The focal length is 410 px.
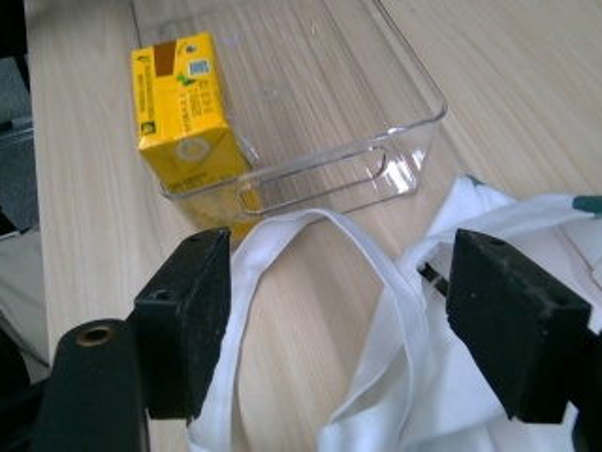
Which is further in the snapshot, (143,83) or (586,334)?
(143,83)

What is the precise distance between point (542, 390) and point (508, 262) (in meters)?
0.023

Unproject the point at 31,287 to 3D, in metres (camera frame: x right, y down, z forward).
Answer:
(-0.245, 0.056, 0.369)

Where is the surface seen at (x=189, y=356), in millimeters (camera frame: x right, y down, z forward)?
(-19, 23, 70)

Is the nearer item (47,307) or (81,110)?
(47,307)

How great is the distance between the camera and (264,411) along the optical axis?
0.746 feet

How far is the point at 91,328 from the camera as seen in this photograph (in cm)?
6.7

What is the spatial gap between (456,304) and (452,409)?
0.374ft

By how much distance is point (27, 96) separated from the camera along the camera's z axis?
4.114ft

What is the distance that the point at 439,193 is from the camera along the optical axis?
28.0 cm

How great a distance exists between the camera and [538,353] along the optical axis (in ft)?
0.219

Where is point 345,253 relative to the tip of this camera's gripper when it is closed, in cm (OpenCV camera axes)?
(2.0, 1.1, 15.4)

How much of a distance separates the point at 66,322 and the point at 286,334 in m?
0.142

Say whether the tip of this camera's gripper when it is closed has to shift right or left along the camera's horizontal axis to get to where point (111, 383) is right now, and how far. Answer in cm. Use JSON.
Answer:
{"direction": "left", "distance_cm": 3.5}

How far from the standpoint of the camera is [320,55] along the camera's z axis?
35.1cm

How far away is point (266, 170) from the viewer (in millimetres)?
205

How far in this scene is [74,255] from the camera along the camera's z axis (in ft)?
0.925

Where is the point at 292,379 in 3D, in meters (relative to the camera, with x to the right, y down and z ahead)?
(-0.005, 0.088, 0.234)

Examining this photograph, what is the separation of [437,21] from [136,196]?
0.966 feet

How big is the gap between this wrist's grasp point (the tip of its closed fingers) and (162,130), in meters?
0.104

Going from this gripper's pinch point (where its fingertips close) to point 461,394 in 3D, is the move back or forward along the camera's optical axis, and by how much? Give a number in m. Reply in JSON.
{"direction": "forward", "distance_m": 0.076}

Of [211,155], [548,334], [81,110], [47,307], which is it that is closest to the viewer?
[548,334]

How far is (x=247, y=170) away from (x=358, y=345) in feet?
0.392

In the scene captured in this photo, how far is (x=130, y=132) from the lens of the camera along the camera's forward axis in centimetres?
32.8

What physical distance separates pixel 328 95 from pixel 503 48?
15.2 centimetres

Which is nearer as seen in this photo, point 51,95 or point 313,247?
point 313,247

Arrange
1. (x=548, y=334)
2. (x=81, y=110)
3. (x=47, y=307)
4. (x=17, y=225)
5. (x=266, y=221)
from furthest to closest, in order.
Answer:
(x=17, y=225) → (x=81, y=110) → (x=47, y=307) → (x=266, y=221) → (x=548, y=334)
